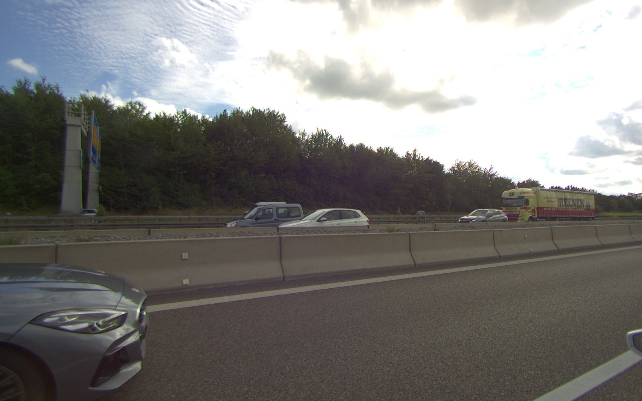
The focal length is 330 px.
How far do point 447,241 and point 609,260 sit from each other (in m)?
4.53

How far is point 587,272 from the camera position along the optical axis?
24.1ft

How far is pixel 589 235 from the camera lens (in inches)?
526

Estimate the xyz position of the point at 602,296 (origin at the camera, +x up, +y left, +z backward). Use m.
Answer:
(-1.48, -4.56, -5.39)

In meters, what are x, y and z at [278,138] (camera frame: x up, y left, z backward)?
(10.01, 7.35, -53.21)

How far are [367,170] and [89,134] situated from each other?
42860mm

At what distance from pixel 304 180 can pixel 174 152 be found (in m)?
22.2

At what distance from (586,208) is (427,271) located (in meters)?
46.3

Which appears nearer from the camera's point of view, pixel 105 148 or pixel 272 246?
pixel 272 246

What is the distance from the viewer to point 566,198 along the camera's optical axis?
128 ft

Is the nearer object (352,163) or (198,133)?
(198,133)

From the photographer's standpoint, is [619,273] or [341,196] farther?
[341,196]

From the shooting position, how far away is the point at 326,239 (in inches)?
280

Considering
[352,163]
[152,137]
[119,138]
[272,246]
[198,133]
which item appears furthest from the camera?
[352,163]

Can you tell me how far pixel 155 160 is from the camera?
153 ft

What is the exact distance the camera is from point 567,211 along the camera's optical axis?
38696mm

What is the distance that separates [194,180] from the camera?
48822 millimetres

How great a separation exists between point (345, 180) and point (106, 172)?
37.0 m

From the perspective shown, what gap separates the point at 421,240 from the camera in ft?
28.1

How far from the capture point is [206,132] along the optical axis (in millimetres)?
53244

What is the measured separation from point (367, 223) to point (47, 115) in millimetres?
44422

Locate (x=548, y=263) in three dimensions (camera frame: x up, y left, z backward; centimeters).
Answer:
(-150, -580, -848)

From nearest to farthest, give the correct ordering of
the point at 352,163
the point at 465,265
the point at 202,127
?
the point at 465,265 → the point at 202,127 → the point at 352,163
